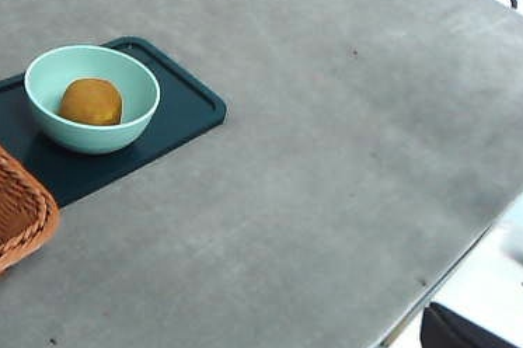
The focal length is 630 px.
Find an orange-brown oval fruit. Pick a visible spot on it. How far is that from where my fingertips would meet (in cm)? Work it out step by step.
Where the fingertips would meet: pixel (194, 323), depth ≈ 12.3 cm
Orange-brown oval fruit: pixel (91, 100), depth ≈ 56.6 cm
Forward = object depth - fingertip depth = 56.6 - 12.3 = 44.3 cm
Right of the fingertips ≈ -8.8 cm
Down from the fingertips ≈ -9.2 cm
Straight-line distance = √(forward² + right² + down²) = √(44.3² + (-8.8)² + (-9.2)²) = 46.1 cm
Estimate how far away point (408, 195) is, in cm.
63.6
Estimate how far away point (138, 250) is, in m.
0.520
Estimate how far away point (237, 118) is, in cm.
67.1
